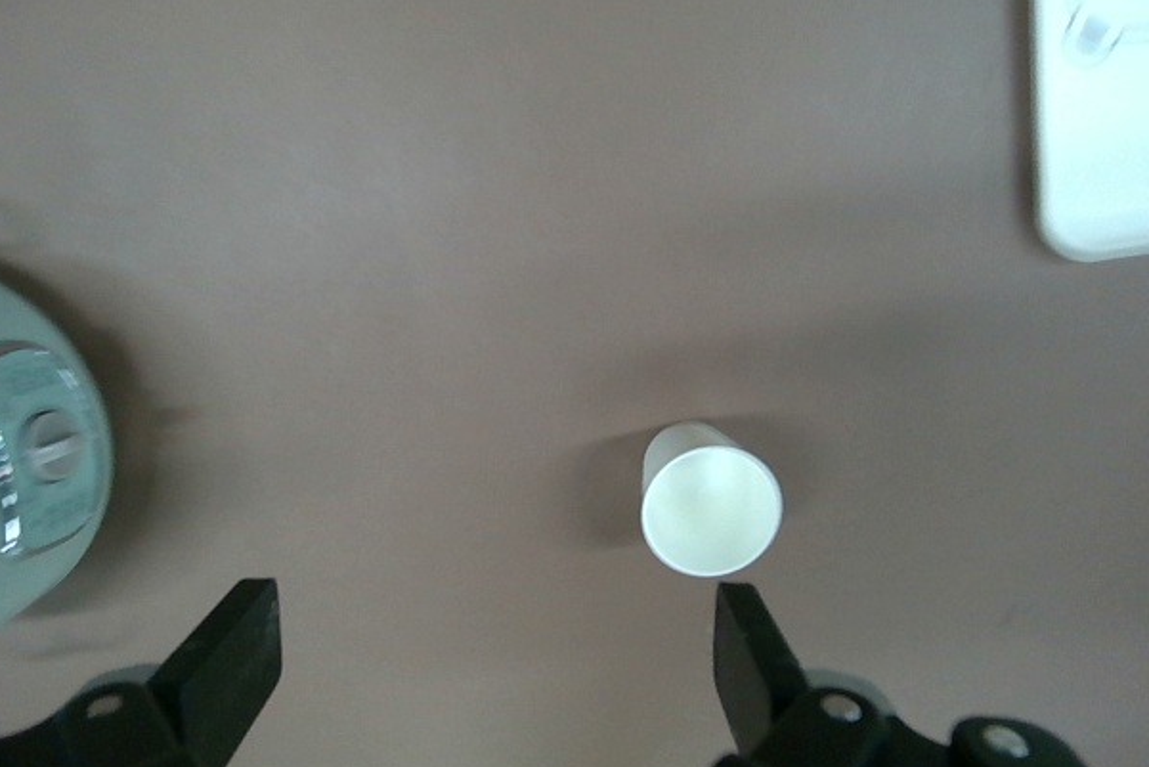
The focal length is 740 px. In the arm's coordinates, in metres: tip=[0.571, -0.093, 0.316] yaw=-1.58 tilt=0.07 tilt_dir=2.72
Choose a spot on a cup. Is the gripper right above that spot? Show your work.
Cup: pixel (721, 504)
Spot straight below the gripper: (542, 359)
Offset right in the image ≈ 0.105 m
Offset up in the image ≈ -0.075 m
Image right, in the arm's axes = (cos(yaw), sin(yaw)) = (cos(-1.58), sin(-1.58)) = (-0.009, -1.000)
Image up, in the arm's axes = (-sin(yaw), cos(yaw)) = (1.000, -0.009)
Move = offset right × image right + offset up × image up = 0.105 × (-0.009, -1.000) + (-0.075) × (1.000, -0.009) = (-0.076, -0.104) m
Goal = tip + move = (0.571, -0.093) + (-0.076, -0.104) = (0.495, -0.197) m
Length of the move = √((-0.076)² + (-0.104)²) = 0.129 m
Lined up (within 0.02 m)? 0.129 ≥ 0.02, so no
